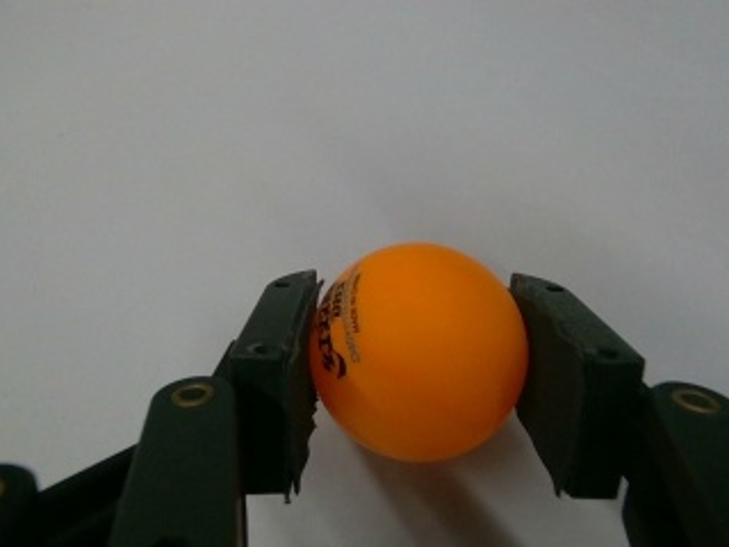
Query: what depth is point (413,105) at
In inches, please. Leave out the unit.
Result: 6.5
Query: Is the ball at (418,347) or is point (217,67) the farther one from the camera?
Result: point (217,67)
Query: I need to know which of point (315,356) and point (705,354) is farther from the camera.
Result: point (705,354)
Query: Which is farther out, point (358,370) or point (69,358)?
Result: point (69,358)
Query: Need depth of point (584,466) from the camera. In inches, please. Leave out the unit.
Result: 2.8
Query: how far is it the ball at (418,347) to point (217,67)
In inches, please. Leave out the unit.
Result: 6.3
